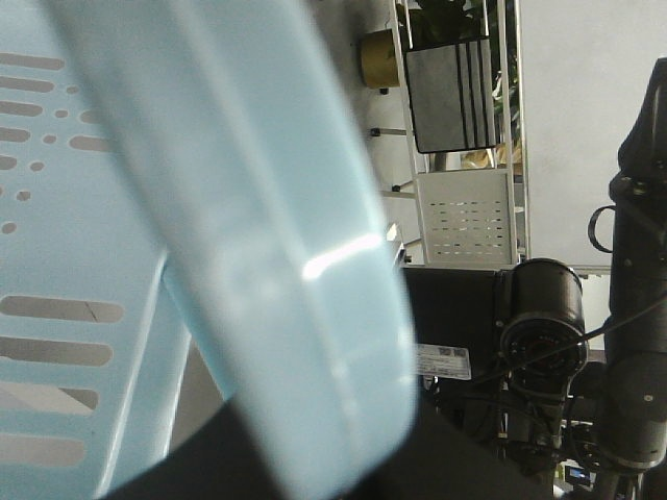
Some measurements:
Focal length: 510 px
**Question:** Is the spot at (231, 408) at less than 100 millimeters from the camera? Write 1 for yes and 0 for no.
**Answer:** 1

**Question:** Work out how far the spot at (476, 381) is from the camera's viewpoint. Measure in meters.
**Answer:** The camera is 0.439 meters from the spot at (476, 381).

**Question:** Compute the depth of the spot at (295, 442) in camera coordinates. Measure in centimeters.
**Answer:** Roughly 6.8 centimeters from the viewpoint.

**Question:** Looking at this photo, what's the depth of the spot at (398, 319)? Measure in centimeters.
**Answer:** Close to 5.9 centimeters.

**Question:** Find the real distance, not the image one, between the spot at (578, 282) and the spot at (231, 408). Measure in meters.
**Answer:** Looks like 0.512 meters.

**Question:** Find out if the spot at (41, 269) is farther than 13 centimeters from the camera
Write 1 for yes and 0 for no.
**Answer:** 1

